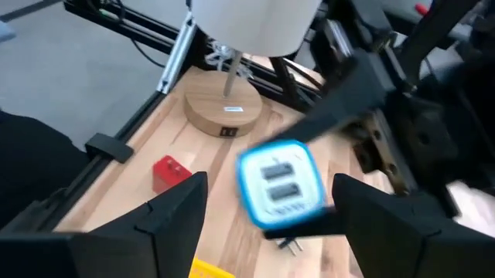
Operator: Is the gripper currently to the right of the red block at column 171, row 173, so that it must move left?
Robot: Yes.
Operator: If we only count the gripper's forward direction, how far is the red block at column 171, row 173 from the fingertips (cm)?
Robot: Approx. 17.4 cm.
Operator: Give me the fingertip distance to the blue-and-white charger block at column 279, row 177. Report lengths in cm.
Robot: Approx. 0.8 cm.
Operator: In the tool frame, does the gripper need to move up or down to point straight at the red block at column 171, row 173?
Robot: Down.
